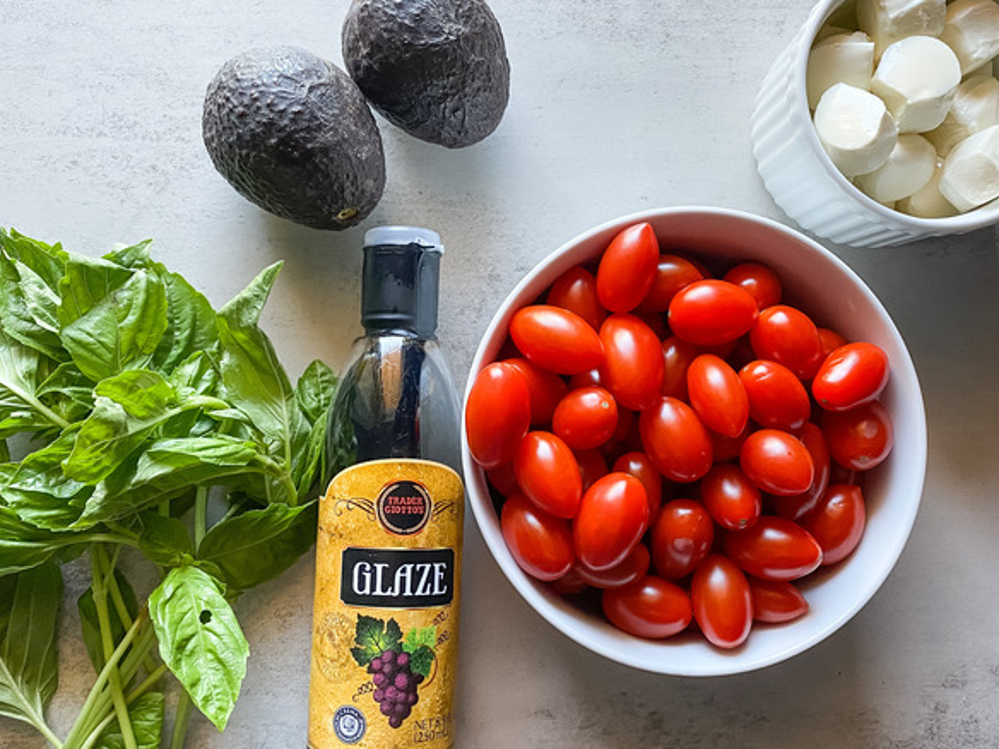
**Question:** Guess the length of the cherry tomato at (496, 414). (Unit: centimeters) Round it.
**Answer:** 4

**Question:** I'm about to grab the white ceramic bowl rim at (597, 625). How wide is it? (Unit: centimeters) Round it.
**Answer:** 17

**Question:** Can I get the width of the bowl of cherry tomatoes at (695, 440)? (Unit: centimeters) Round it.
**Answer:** 17

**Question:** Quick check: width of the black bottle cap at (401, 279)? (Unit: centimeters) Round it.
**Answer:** 3

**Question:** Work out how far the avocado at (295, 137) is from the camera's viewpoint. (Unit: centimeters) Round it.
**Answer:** 46

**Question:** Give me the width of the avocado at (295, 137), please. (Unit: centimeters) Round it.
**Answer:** 6

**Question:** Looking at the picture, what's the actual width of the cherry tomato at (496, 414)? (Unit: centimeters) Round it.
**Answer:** 2

